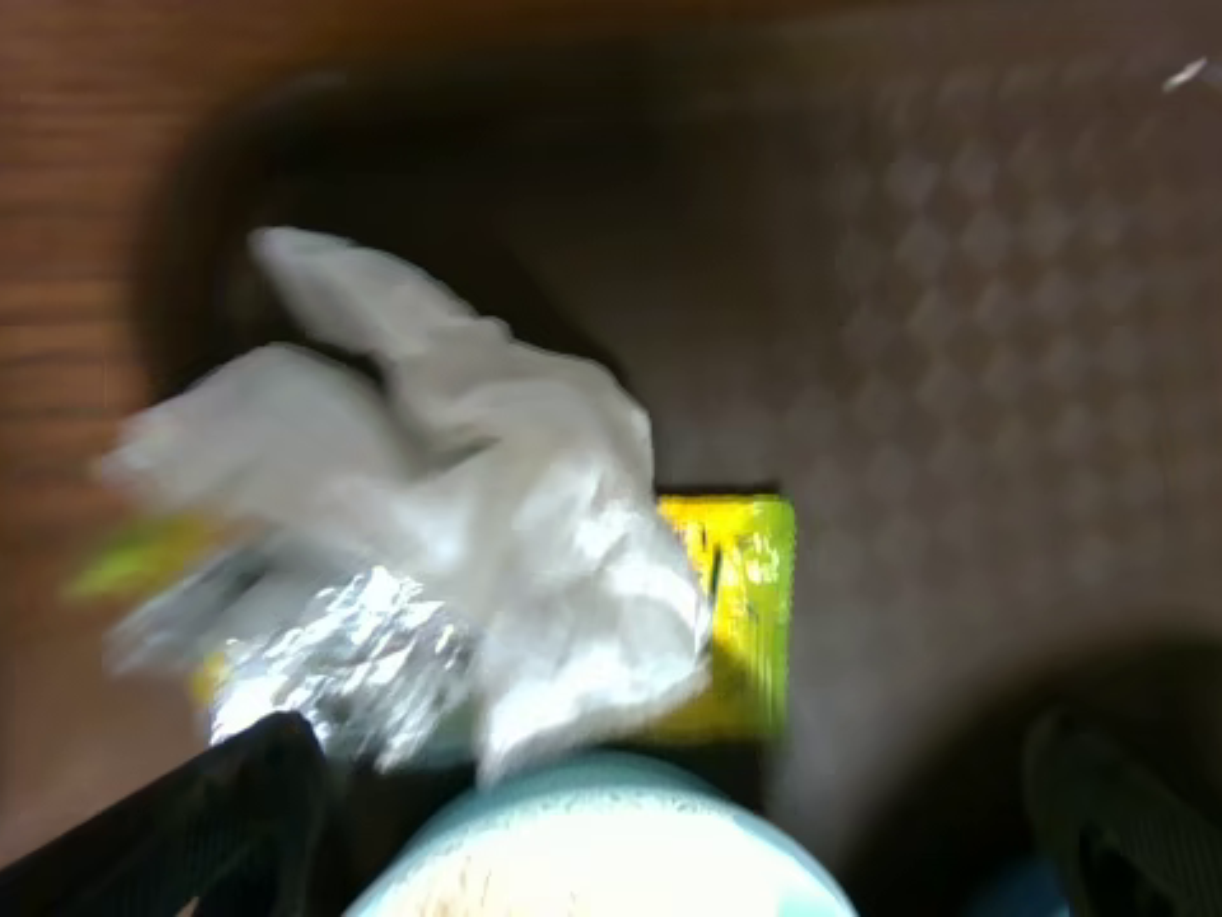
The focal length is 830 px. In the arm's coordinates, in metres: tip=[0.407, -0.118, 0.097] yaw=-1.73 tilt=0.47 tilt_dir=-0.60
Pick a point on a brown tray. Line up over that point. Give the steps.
Brown tray: at (889, 227)
Spot straight below the gripper: (610, 640)
Offset right in the image ~ 0.075 m
Offset up in the image ~ 0.088 m
Image right, in the arm's axes = (cos(yaw), sin(yaw)) = (cos(-1.73), sin(-1.73)) = (-0.159, -0.987)
Image up, in the arm's axes = (-sin(yaw), cos(yaw)) = (0.987, -0.159)
Move = offset right * image right + offset up * image up = 0.075 * (-0.159, -0.987) + 0.088 * (0.987, -0.159) = (0.075, -0.088) m
New position = tip + move = (0.407, -0.118) + (0.075, -0.088) = (0.482, -0.206) m
Length of the move = sqrt(0.075**2 + (-0.088)**2) = 0.116 m
Already lined up (within 0.02 m)? 0.116 >= 0.02, so no
